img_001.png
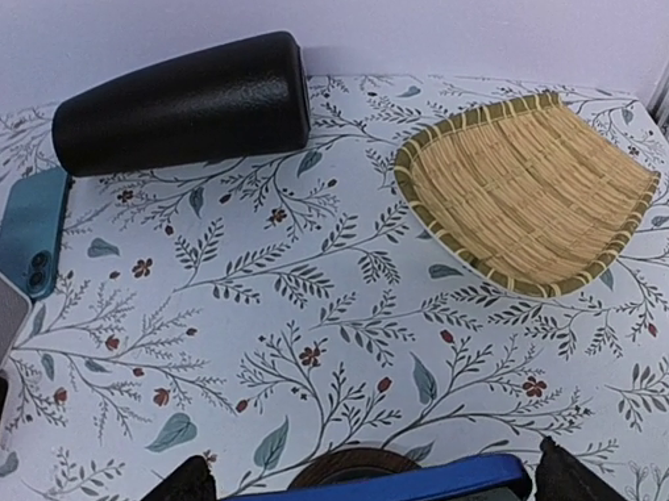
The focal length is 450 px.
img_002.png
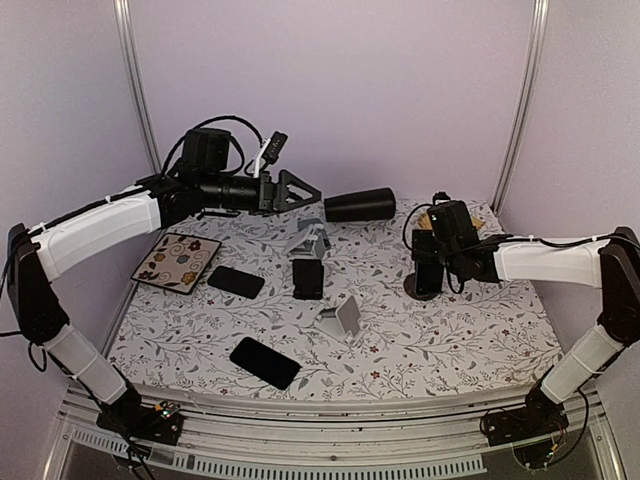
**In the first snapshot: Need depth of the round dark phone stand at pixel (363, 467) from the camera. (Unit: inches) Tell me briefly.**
Looks like 8.6 in.

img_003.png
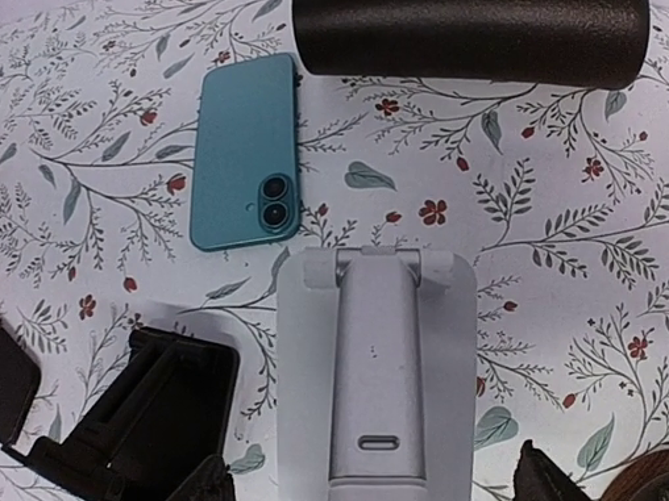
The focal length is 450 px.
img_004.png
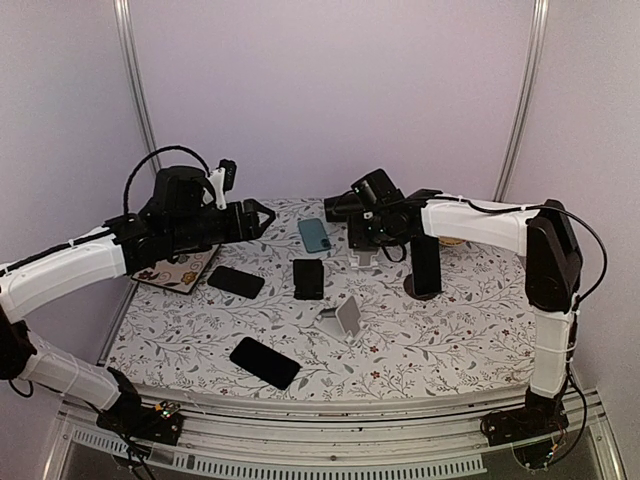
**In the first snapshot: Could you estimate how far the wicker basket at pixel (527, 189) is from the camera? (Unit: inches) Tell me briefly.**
12.9 in from the camera.

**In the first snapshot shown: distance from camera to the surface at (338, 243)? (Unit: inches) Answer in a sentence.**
I'd say 12.4 in.

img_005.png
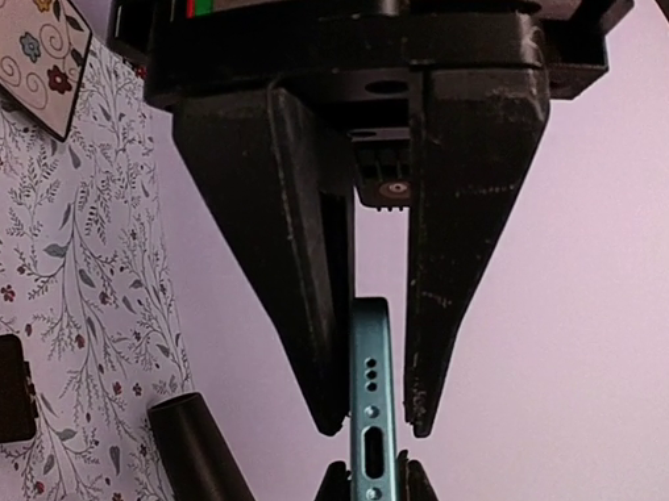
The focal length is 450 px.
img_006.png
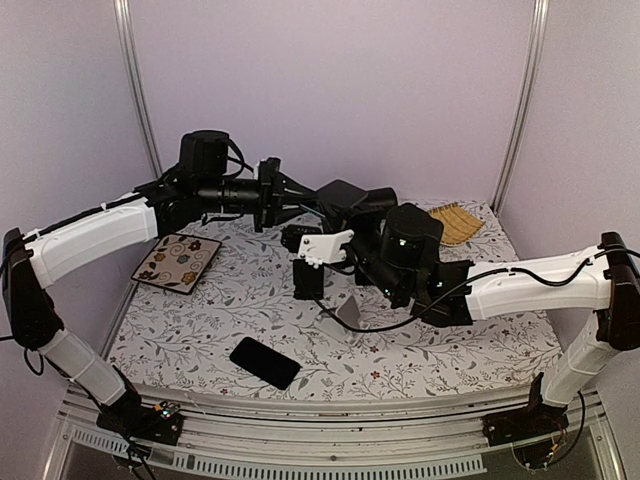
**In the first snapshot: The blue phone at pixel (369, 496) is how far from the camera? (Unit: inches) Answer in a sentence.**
It's 2.9 in away.

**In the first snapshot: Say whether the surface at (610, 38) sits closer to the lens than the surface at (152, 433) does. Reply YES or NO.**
NO

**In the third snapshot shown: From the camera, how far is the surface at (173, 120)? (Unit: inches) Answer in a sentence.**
The surface at (173, 120) sits about 12.3 in away.

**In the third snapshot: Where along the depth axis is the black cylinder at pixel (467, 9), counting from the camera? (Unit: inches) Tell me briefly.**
Estimated at 8.5 in.

